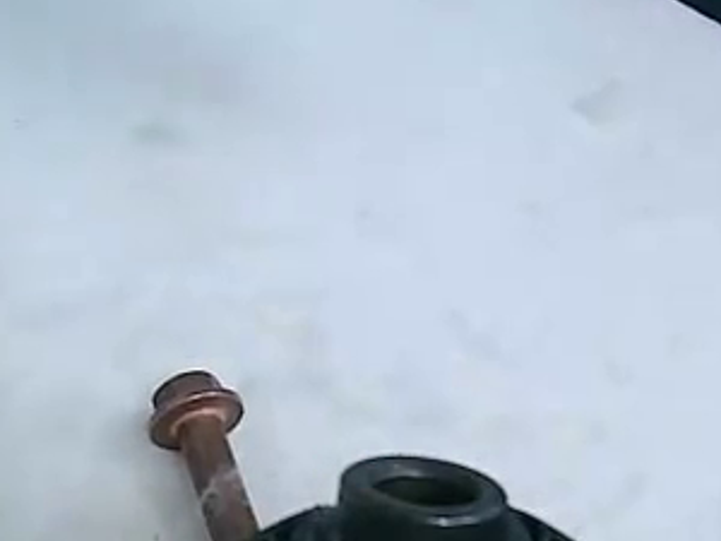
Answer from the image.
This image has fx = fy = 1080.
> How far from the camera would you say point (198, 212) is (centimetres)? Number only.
29.7
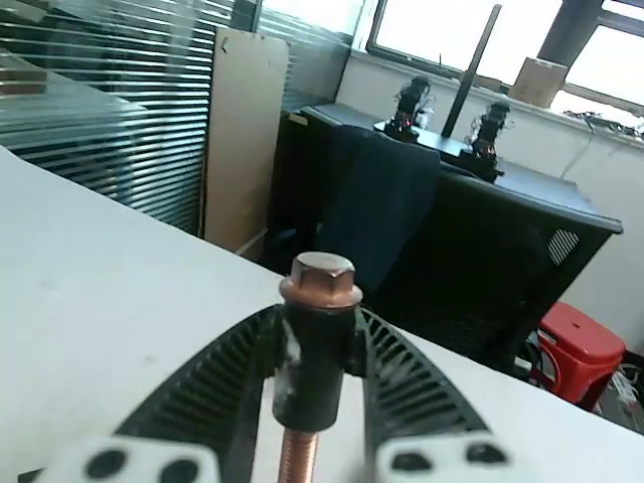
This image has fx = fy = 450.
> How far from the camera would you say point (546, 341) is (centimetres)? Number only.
134.1
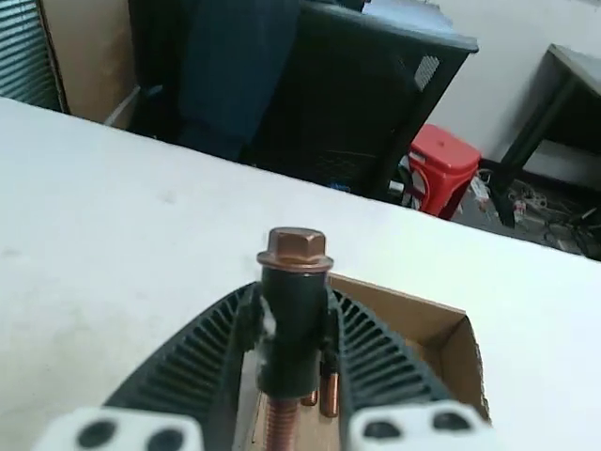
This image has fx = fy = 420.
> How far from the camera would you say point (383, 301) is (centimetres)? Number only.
36.1
